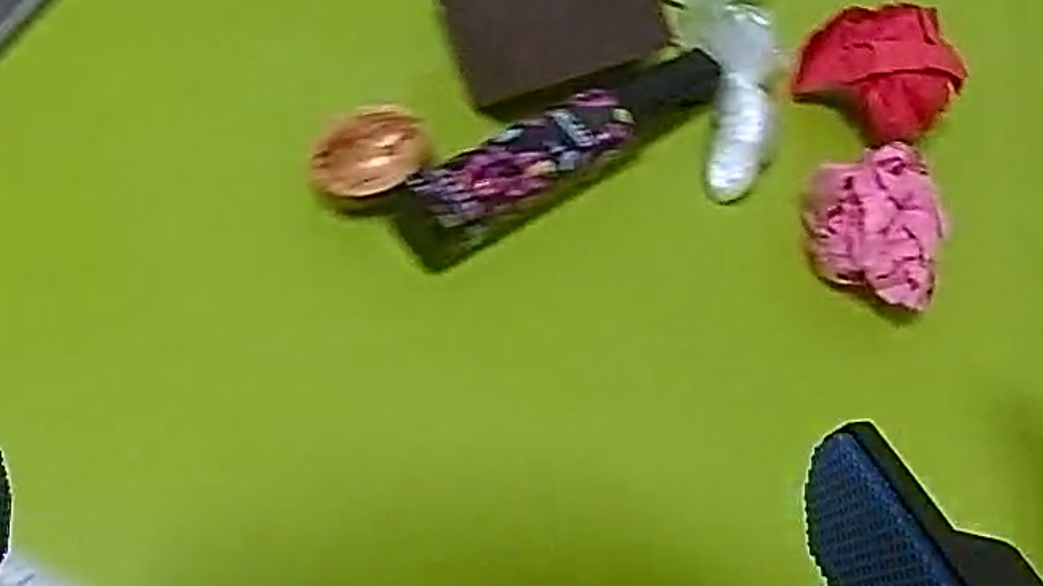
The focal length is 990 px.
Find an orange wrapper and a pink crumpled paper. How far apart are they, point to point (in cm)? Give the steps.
Orange wrapper: at (371, 155), depth: about 29.2 cm
Pink crumpled paper: at (878, 224), depth: about 28.1 cm
Difference across the image: about 15.8 cm
Depth difference = 29.2 - 28.1 = 1.1 cm
Distance = sqrt(difference across the image^2 + depth difference^2) = sqrt(15.8^2 + 1.1^2) = 15.8 cm
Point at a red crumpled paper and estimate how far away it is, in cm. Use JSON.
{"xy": [882, 66], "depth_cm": 31.5}
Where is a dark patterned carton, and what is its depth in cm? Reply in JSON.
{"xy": [536, 152], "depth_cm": 28.8}
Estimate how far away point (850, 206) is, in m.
0.286
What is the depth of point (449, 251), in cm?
27.9
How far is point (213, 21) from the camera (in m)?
0.337
